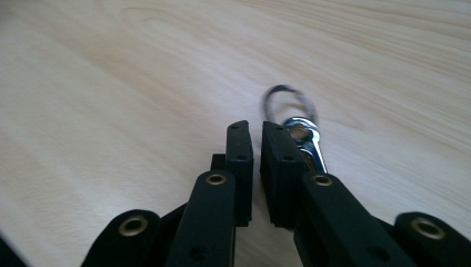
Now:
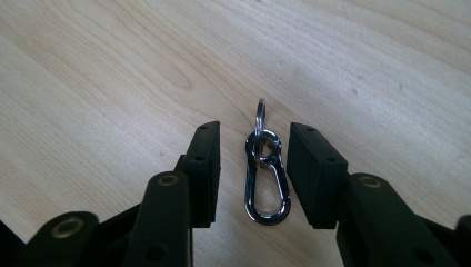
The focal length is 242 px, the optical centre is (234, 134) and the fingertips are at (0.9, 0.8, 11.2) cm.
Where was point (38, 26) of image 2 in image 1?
[111, 43]
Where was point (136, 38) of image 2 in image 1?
[213, 48]
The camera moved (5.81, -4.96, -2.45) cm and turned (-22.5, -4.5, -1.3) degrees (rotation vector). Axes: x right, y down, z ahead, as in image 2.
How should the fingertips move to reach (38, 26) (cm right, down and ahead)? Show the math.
Match in image 1: (111, 43)
Lens distortion: small
Without the rotation = (111, 43) rotated by (22.5, 4.5, 1.3) degrees = (108, -88)
Parallax in y = -88 − 26 = -114 px
Pixels from centre = -88 − 134 = -222 px
Depth = (focal length × move down − pixels from centre × move ahead) ÷ parallax = (242 × (-4.96) − (-222) × (-2.45)) ÷ (-114) = (-1200.32 − 543.9) ÷ (-114) = -1744.22 ÷ (-114) = 15.3 cm
Right of the camera = (x − centre x) × depth ÷ focal length = (38 − 234) × 15.3 ÷ 242 = -12.4 cm
Down from the camera = (y − centre y) × depth ÷ focal length = (26 − 134) × 15.3 ÷ 242 = -6.8 cm
Offset = (right, down, depth) − fingertips = (-12.4, -6.8, 15.3) − (0.9, 0.8, 11.2) = (-13.3, -7.6, 4.1) cm
Is that point where the fingertips would close? no
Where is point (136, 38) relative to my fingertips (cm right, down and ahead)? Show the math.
Match in image 1: (213, 48)
Lens distortion: small
Without the rotation = (213, 48) rotated by (22.5, 4.5, 1.3) degrees = (233, -84)
Parallax in y = -84 − 38 = -122 px
Pixels from centre = -84 − 134 = -218 px
Depth = (focal length × move down − pixels from centre × move ahead) ÷ parallax = (242 × (-4.96) − (-218) × (-2.45)) ÷ (-122) = (-1200.32 − 534.1) ÷ (-122) = -1734.42 ÷ (-122) = 14.2 cm
Right of the camera = (x − centre x) × depth ÷ focal length = (136 − 234) × 14.2 ÷ 242 = -5.8 cm
Down from the camera = (y − centre y) × depth ÷ focal length = (38 − 134) × 14.2 ÷ 242 = -5.6 cm
Offset = (right, down, depth) − fingertips = (-5.8, -5.6, 14.2) − (0.9, 0.8, 11.2) = (-6.7, -6.4, 3.0) cm
Is that point where the fingertips would close? no
